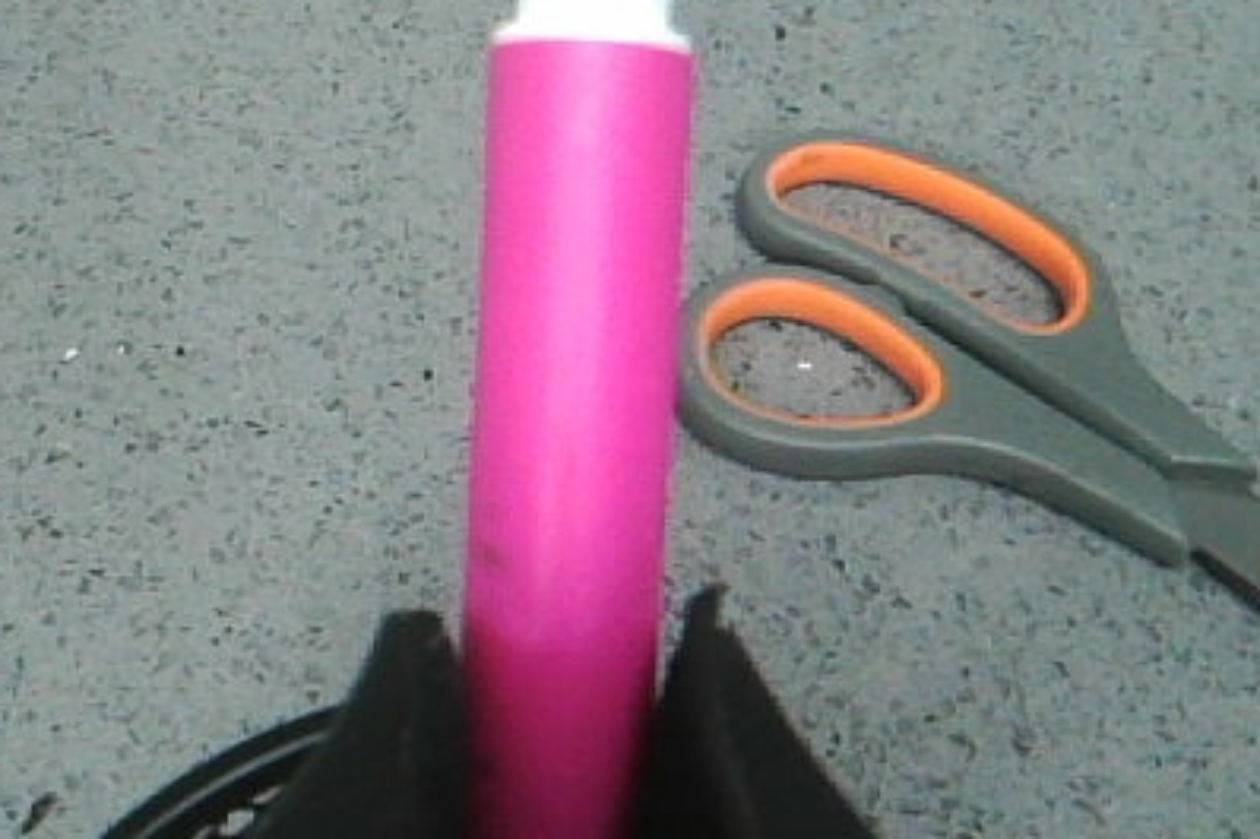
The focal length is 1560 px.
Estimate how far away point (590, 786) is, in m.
0.103
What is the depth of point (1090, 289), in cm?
28.5
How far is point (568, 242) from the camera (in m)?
0.101
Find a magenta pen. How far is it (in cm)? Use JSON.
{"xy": [596, 80], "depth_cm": 10.0}
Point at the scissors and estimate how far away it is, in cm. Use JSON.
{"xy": [1039, 406], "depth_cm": 26.9}
